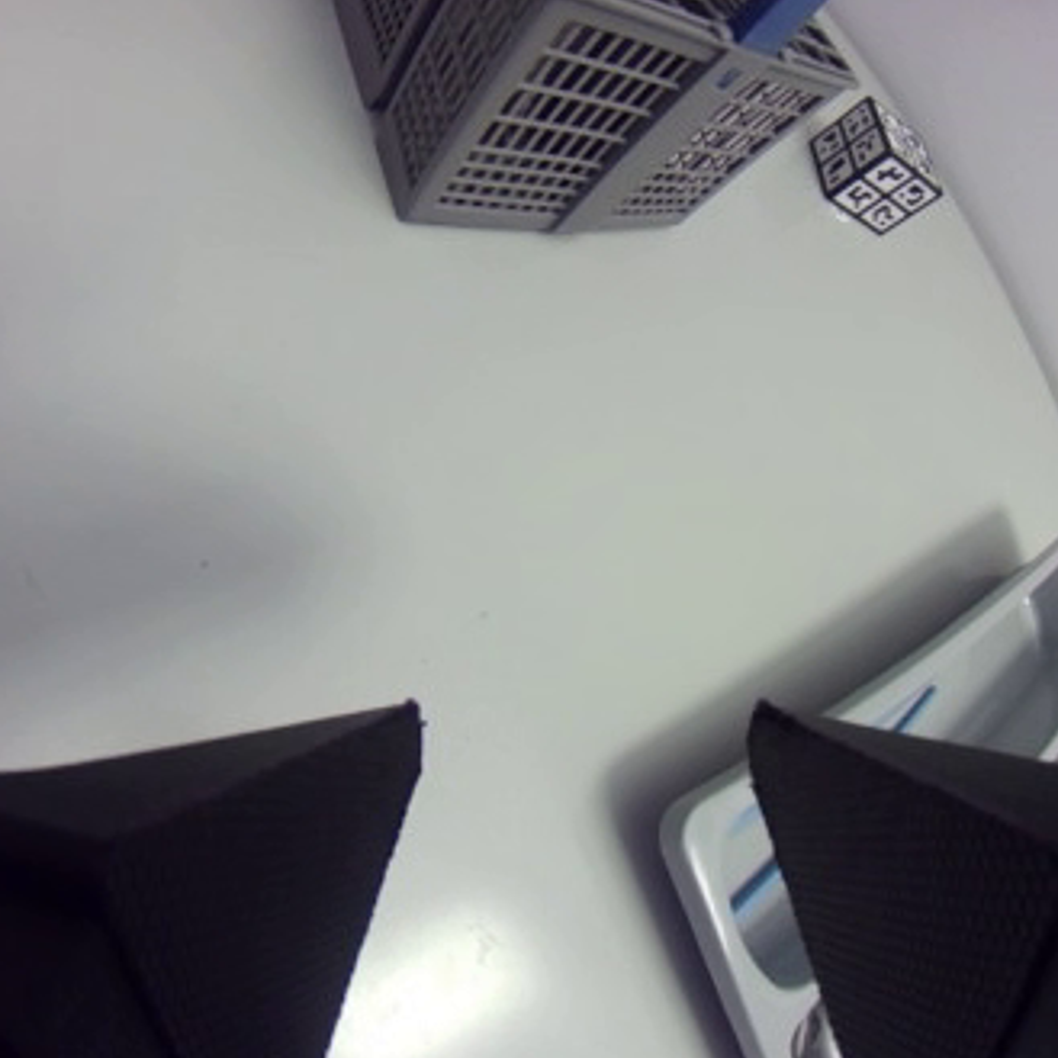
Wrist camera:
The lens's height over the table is 8.1 inches.
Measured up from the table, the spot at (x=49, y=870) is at 5.7 inches.
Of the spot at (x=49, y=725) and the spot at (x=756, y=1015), the spot at (x=756, y=1015) is higher.
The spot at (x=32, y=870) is 5.7 inches above the table.
